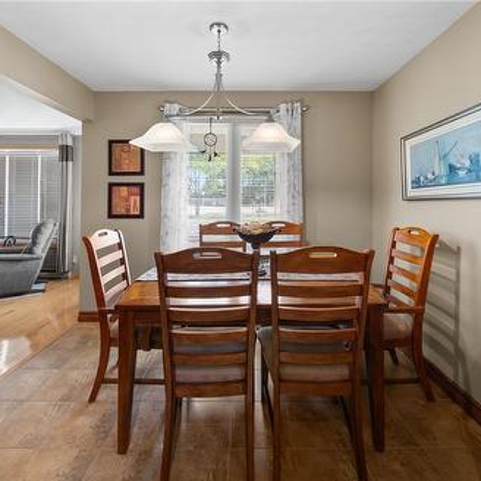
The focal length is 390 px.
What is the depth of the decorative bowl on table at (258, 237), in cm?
244.3
